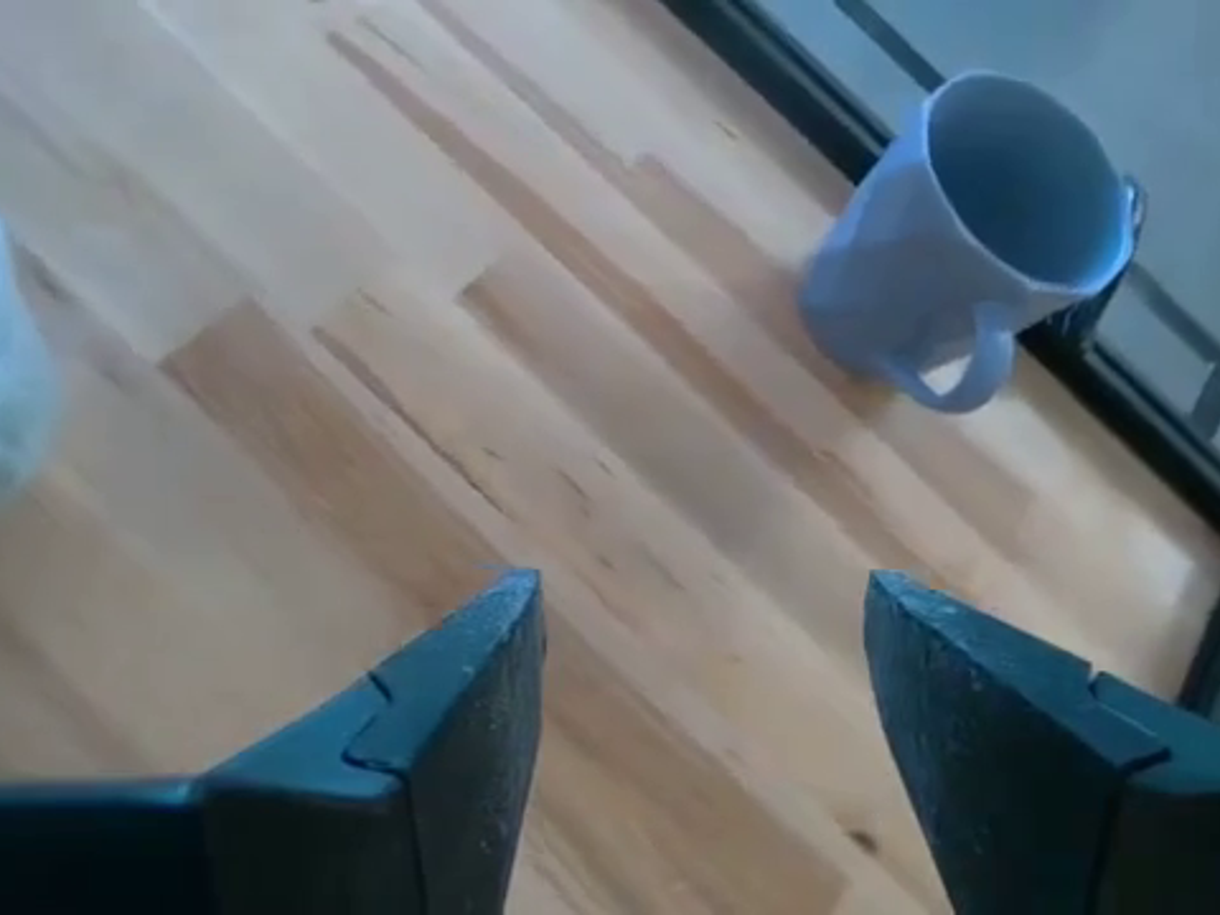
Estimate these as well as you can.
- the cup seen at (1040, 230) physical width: 7.8 centimeters
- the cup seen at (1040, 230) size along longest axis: 11.5 centimeters
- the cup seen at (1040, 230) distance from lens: 31.6 centimeters
